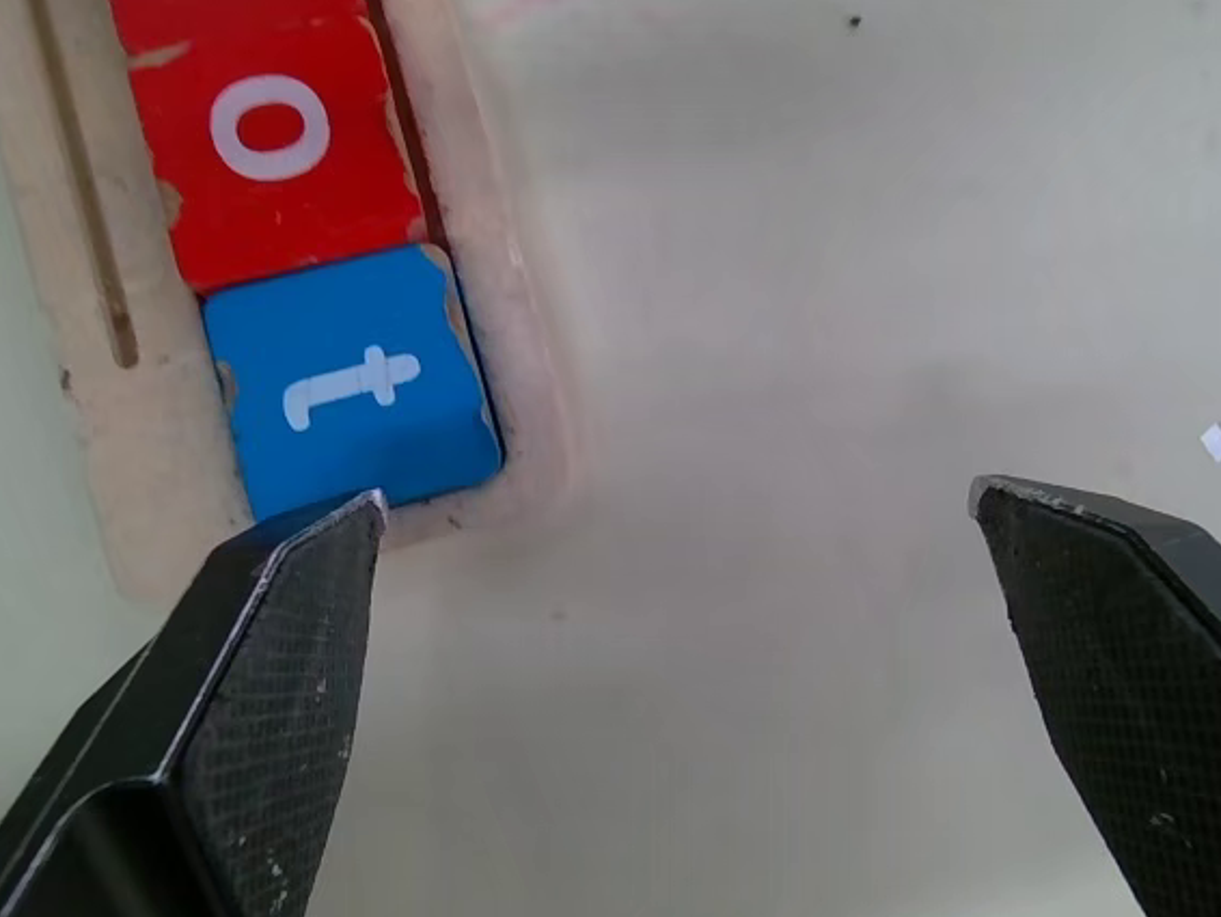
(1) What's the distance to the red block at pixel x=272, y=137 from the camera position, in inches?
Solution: 4 in
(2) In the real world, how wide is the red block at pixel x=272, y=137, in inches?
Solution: 1 in
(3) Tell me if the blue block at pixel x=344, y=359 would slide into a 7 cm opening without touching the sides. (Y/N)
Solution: Y
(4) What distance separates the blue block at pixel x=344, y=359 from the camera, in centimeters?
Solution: 10 cm
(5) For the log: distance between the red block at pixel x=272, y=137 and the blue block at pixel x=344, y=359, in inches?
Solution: 1 in
